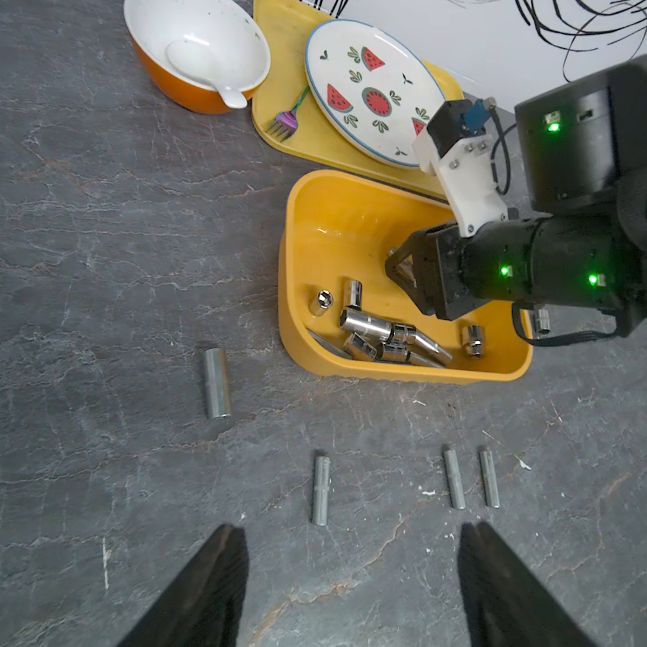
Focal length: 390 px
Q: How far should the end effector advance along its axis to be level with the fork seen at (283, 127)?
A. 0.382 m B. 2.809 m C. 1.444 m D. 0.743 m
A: A
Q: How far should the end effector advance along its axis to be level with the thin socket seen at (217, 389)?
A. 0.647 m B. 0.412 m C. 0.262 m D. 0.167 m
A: D
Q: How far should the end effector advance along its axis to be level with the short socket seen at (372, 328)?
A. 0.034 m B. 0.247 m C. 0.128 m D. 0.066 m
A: B
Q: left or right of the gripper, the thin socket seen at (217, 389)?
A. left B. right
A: A
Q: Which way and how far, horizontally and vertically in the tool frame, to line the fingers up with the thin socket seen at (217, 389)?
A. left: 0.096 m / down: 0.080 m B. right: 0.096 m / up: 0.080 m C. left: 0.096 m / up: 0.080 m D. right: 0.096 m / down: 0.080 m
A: A
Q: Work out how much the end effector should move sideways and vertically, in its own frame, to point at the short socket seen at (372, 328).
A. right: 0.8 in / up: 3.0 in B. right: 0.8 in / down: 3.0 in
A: B
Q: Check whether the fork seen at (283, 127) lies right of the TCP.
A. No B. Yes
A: A
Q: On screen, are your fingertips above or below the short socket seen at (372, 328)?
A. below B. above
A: A
